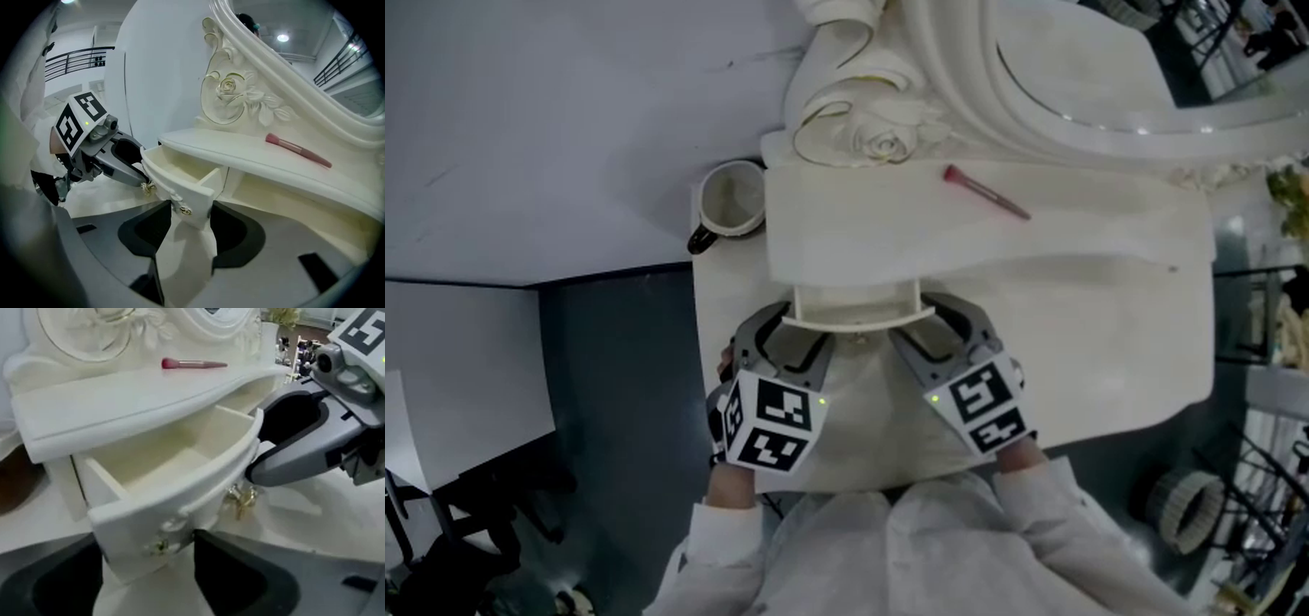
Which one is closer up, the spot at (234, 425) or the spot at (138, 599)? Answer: the spot at (138, 599)
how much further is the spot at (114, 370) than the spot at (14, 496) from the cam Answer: 8.5 centimeters
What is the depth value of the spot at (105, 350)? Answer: 17.1 centimeters
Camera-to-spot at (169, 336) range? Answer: 24.3 centimeters
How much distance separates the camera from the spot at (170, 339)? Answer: 24.9 centimeters
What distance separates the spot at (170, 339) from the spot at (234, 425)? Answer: 20.5 centimeters
